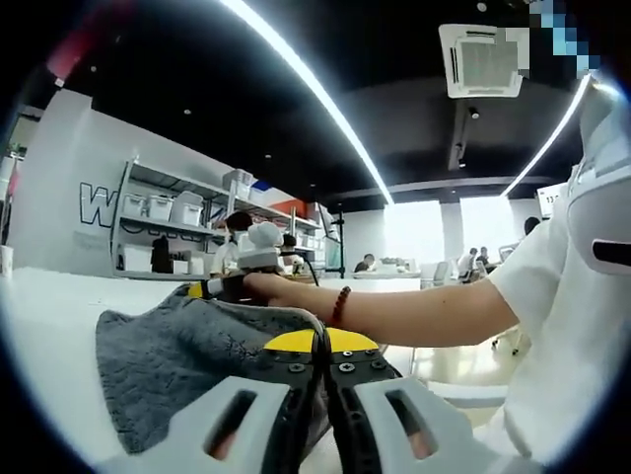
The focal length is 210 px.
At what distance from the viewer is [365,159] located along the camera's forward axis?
3185 mm

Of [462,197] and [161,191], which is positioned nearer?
[161,191]

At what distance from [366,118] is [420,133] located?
1041mm

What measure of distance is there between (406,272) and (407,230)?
8.779 feet

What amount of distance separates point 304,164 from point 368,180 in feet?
5.46

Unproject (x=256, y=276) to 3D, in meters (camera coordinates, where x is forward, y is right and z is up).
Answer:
(0.294, -0.091, -0.058)

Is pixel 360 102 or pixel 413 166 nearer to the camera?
pixel 360 102

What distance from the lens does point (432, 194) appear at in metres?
5.11

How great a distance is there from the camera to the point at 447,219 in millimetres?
5144

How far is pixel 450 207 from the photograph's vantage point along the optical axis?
5150 millimetres

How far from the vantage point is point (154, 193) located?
2.08 m

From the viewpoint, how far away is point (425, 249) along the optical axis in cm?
526.7

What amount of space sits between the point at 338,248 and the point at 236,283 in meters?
2.07

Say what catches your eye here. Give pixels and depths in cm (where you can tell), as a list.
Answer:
- grey towel [187, 365]
- forearm [413, 314]: 19.6 cm
- white table [48, 317]

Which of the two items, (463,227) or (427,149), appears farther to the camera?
(463,227)

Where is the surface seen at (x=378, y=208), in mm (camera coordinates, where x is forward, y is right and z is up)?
(5836, 1716, 798)

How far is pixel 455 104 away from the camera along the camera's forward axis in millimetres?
2041

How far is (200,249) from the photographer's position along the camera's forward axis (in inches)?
110.85
